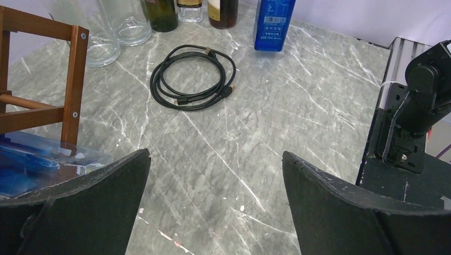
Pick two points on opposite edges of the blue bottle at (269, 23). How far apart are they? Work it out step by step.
Physical size: about 6.6 cm
Edge pixels: (254, 21), (288, 27)
Size in the image = sqrt((288 - 254)^2 + (27 - 21)^2) = 35 px
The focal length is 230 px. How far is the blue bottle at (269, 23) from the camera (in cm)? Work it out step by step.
Distance = focal length * physical size / size in the image = 230 * 6.6 / 35 = 43.4 cm
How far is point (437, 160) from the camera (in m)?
0.372
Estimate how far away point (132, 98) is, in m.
0.440
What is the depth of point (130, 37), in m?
0.539
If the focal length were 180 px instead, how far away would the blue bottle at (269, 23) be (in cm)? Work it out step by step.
Distance = focal length * physical size / size in the image = 180 * 6.6 / 35 = 33.9 cm
